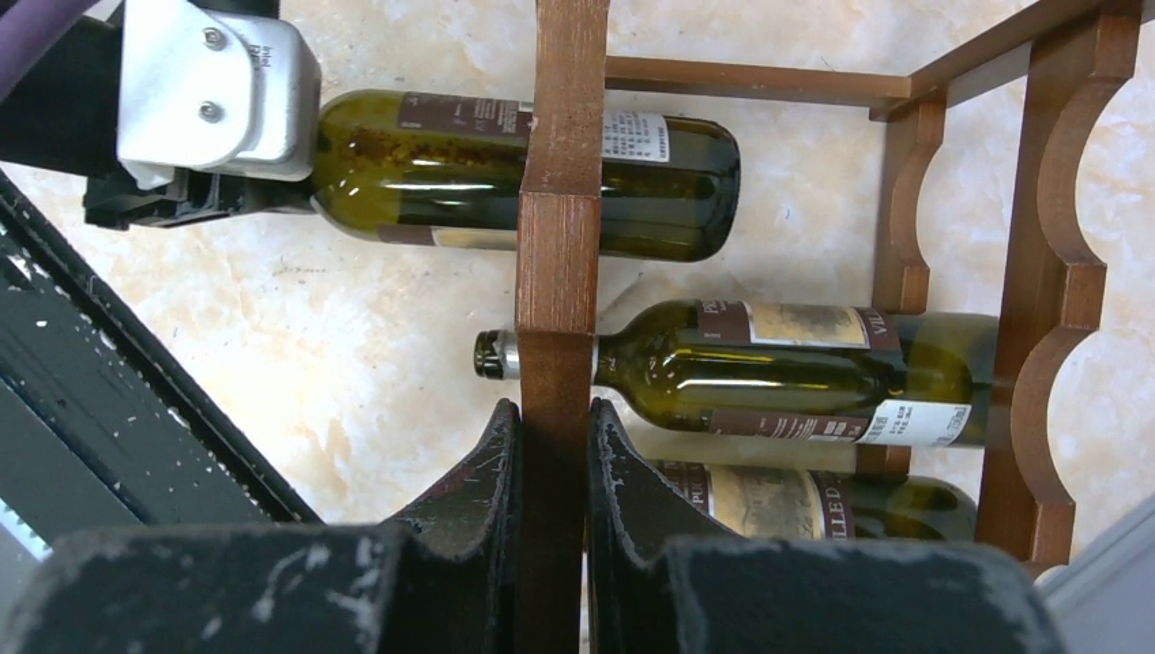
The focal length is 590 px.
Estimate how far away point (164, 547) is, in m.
0.034
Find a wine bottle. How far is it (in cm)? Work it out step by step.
Pixel: (740, 368)
Opposite edges: (790, 437), (797, 305)
Size in pixels = sqrt((797 - 790)^2 + (437 - 305)^2) = 132 px
Actual size ≈ 6.9 cm
Depth = focal length * actual size / size in pixels = 590 * 6.9 / 132 = 30.8 cm
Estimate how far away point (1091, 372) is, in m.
0.391
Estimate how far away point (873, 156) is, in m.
0.371
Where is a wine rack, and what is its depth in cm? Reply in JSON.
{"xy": [1064, 44], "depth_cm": 23.4}
